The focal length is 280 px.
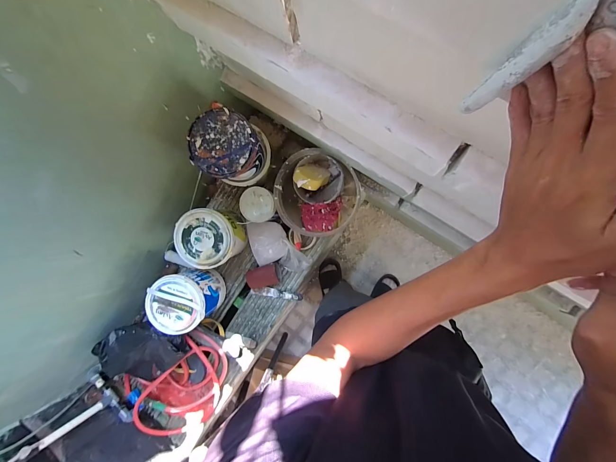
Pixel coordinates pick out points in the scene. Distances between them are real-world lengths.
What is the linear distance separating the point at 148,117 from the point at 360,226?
43.16 inches

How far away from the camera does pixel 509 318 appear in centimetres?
135.6

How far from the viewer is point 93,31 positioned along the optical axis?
451 millimetres

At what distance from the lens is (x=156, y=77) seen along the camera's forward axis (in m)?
0.587

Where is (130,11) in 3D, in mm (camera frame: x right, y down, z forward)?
(-302, -374, 477)

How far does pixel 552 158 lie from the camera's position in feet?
0.625

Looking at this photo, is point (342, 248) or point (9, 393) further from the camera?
point (342, 248)

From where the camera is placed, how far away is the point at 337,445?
0.222 meters

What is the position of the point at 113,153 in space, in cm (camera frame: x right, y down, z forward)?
(-42.9, -17.2, 61.8)

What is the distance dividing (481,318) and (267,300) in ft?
3.630

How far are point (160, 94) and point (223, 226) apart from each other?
36.3 centimetres

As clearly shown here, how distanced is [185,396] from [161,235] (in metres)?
0.604

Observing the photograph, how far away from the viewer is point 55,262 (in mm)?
640

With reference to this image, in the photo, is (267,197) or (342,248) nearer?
(267,197)

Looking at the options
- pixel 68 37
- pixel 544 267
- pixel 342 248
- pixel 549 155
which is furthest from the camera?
pixel 342 248

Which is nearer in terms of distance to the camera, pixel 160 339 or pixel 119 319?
pixel 160 339

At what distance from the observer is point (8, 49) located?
0.380 metres

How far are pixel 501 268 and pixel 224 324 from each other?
98.1 centimetres

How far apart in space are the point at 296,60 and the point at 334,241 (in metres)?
1.117

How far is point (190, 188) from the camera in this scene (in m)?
0.915

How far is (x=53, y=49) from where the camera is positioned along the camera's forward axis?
1.355ft

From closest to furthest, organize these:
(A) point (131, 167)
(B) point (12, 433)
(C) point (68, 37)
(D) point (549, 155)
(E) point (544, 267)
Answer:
(D) point (549, 155), (E) point (544, 267), (C) point (68, 37), (A) point (131, 167), (B) point (12, 433)

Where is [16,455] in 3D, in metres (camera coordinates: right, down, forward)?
(-0.726, 0.558, 0.696)
